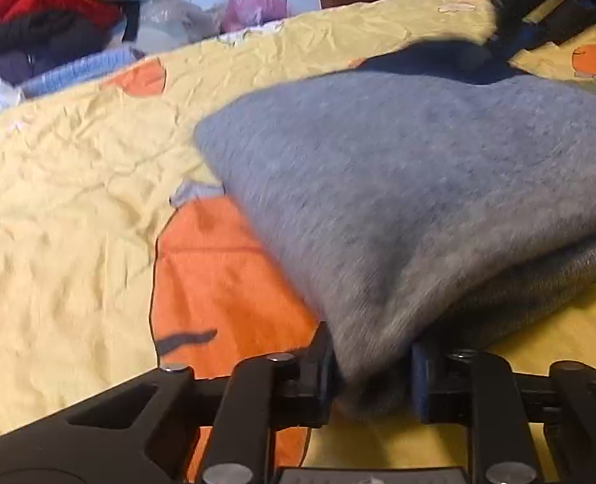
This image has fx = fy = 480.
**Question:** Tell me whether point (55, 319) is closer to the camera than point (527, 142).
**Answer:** No.

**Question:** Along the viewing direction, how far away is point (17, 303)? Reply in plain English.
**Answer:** The estimated depth of point (17, 303) from the camera is 9.4 inches.

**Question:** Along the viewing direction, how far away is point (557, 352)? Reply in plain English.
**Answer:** The distance from the camera to point (557, 352) is 5.7 inches.

